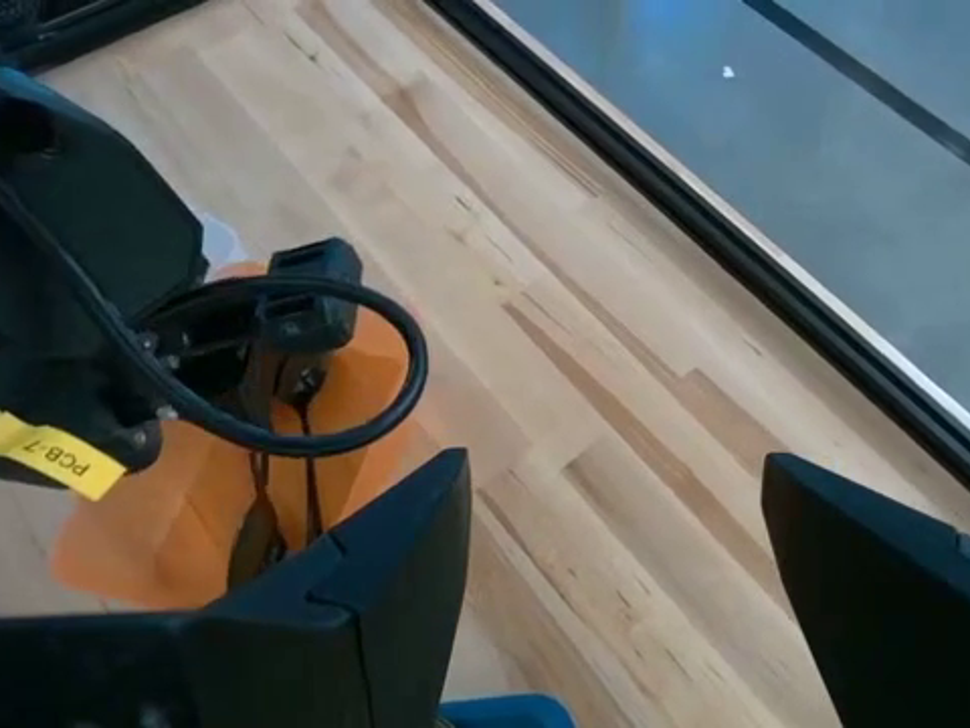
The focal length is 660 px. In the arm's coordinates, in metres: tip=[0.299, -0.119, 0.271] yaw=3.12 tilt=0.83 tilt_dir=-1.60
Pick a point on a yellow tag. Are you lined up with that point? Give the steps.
Yellow tag: at (47, 453)
Where the gripper would land if it went straight down: (586, 632)
Offset right in the picture ≈ -0.175 m
Offset up in the picture ≈ 0.034 m
Picture right, in the arm's axes = (cos(yaw), sin(yaw)) = (cos(3.12), sin(3.12)) = (-1.000, 0.022)
Picture up, in the arm's axes = (-sin(yaw), cos(yaw)) = (-0.022, -1.000)
Move = offset right × picture right + offset up × picture up = -0.175 × (-1.000, 0.022) + 0.034 × (-0.022, -1.000) = (0.174, -0.038) m
Target = tip + move = (0.299, -0.119) + (0.174, -0.038) = (0.473, -0.157) m
Distance to move = √(0.174² + (-0.038)²) = 0.178 m
Lined up (within 0.02 m)? 0.178 ≥ 0.02, so no
